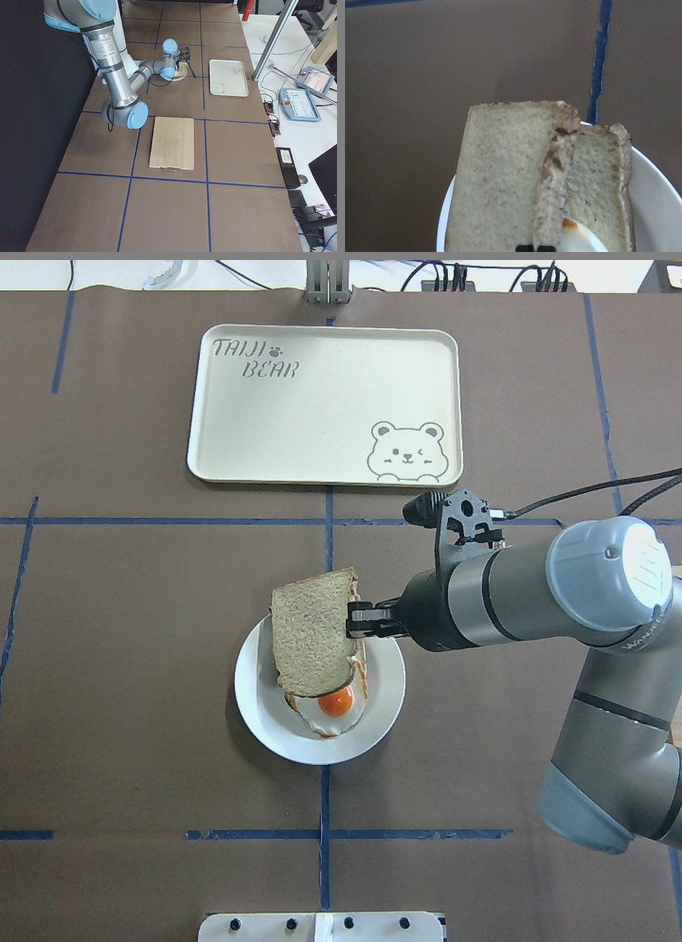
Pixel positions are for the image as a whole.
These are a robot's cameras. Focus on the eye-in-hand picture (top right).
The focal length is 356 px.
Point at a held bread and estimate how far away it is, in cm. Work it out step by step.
Pixel: (505, 192)
Edge pixels: (540, 101), (540, 245)
Size in the image = 245 - 101 = 144 px
True size ≈ 5.9 cm
Depth = focal length · true size / size in the image = 356 · 5.9 / 144 = 14.6 cm
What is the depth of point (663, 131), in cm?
24.9
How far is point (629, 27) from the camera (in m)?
0.276
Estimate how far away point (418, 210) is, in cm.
36.3
